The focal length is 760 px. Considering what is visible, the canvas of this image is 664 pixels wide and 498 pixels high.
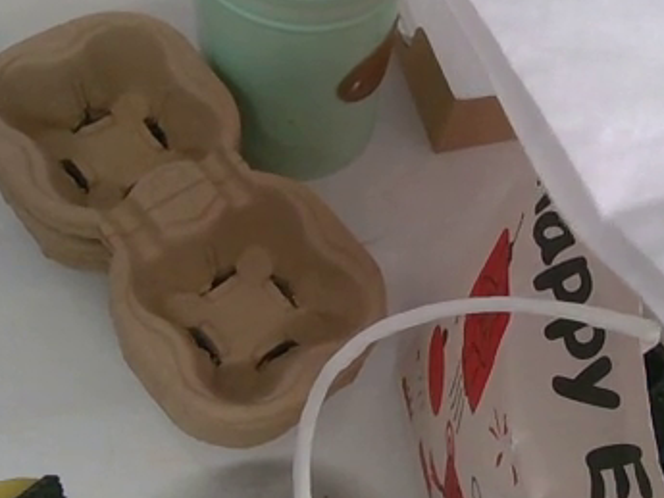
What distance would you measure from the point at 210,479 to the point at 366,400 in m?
0.09

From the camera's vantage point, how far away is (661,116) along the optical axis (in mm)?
111

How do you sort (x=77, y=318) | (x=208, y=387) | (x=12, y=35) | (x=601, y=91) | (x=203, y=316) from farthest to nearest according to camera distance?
(x=12, y=35), (x=77, y=318), (x=203, y=316), (x=208, y=387), (x=601, y=91)

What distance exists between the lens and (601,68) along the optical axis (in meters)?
0.12

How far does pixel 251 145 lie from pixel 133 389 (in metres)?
0.15

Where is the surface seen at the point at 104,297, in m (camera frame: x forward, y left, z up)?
(0.425, 0.120, -0.026)

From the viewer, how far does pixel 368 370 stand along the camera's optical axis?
417 millimetres

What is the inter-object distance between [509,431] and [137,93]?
285 mm

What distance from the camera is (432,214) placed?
463mm

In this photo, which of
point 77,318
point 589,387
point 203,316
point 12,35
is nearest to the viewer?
point 589,387

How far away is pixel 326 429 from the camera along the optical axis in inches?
15.83

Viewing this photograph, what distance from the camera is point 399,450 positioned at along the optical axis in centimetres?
40.0

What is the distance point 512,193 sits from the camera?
1.558 ft

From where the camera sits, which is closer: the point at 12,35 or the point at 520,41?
the point at 520,41

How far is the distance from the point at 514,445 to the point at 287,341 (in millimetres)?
189

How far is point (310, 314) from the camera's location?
0.38m

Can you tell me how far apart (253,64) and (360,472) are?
0.21m

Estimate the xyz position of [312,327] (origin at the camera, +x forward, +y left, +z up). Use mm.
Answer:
(373, 8, -38)

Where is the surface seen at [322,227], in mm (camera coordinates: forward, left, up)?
(356, 4, 10)

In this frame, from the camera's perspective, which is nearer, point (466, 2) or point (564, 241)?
point (466, 2)

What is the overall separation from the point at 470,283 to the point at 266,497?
16.5cm

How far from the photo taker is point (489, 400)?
0.21 meters

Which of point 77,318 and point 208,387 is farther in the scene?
point 77,318
